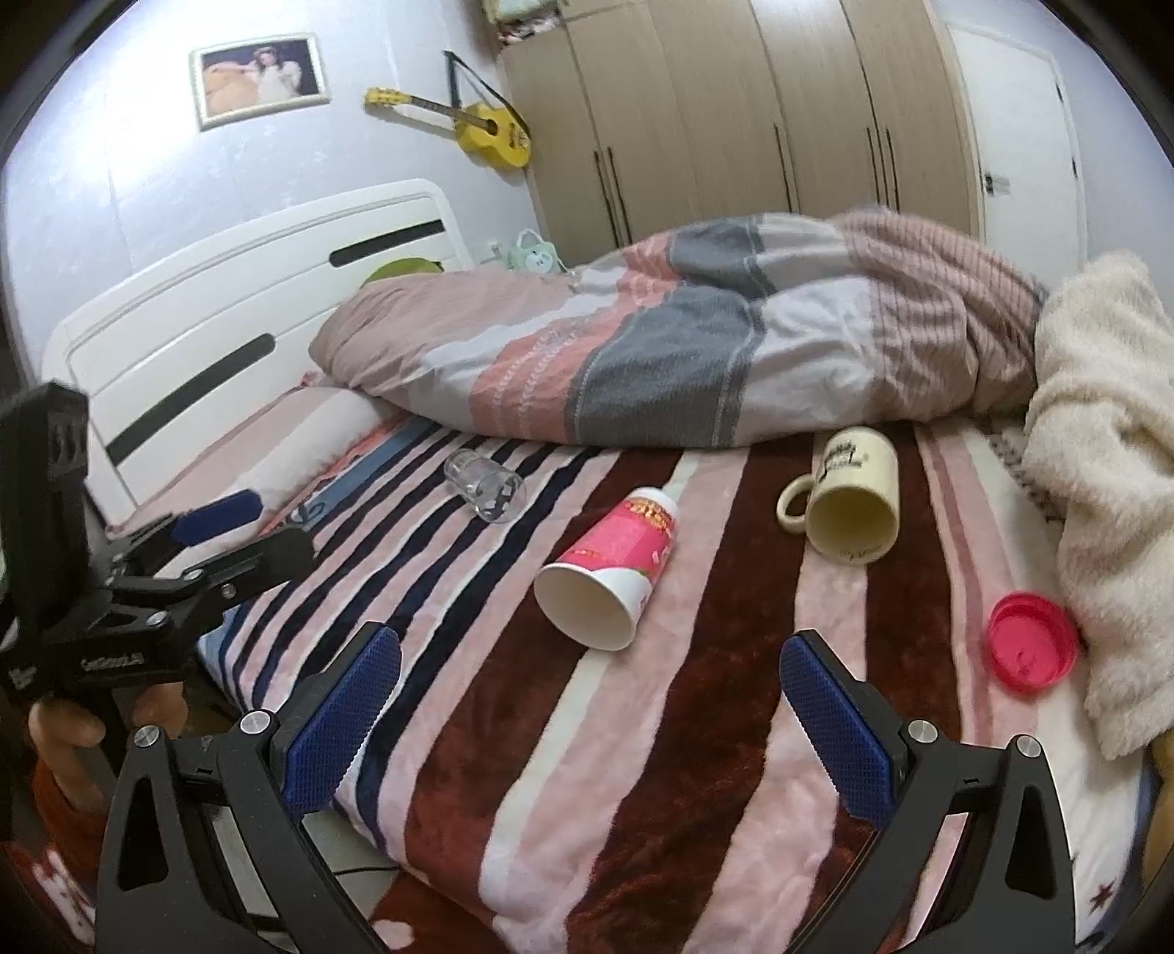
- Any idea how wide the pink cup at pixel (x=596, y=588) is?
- 66 mm
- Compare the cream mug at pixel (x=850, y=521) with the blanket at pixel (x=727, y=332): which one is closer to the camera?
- The cream mug
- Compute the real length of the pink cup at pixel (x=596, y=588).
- 120 mm
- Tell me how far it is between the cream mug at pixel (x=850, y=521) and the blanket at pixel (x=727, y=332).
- 272 mm
